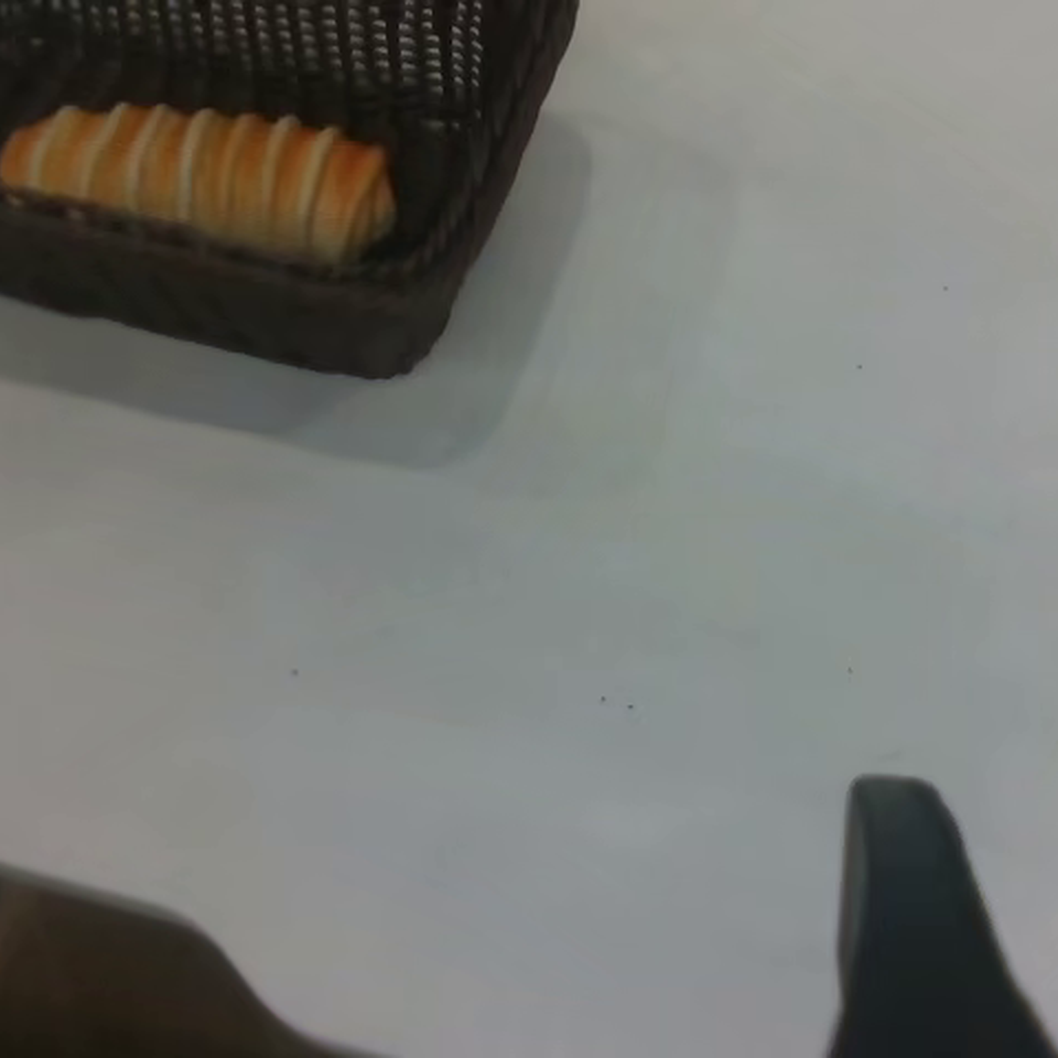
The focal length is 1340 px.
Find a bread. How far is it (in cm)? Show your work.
Pixel: (285, 188)
Edges: (35, 123), (394, 213)
Span in the image = √((394 − 35)² + (213 − 123)²) = 370 px
True span ≈ 14.5 cm
Depth = focal length × true span ÷ span in the image = 1340 × 14.5 ÷ 370 = 52.5 cm
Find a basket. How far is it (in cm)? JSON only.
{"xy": [441, 82], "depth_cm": 58.2}
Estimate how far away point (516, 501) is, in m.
0.506
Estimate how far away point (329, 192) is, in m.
0.514
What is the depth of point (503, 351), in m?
0.542
